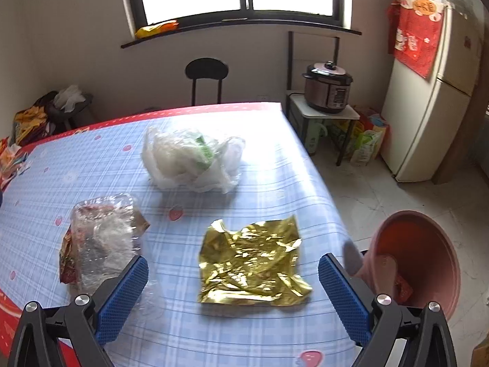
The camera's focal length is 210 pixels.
Quick question, how long is the white plastic bag seen at (195, 159)? Tell me briefly.
around 0.173 m

I'd like the distance from the camera to the white plastic bag seen at (195, 159). Answer in a sentence.
That's 0.332 m.

What's the z-distance of the gold foil from the camera? Tell me briefly.
Estimated at 0.263 m.

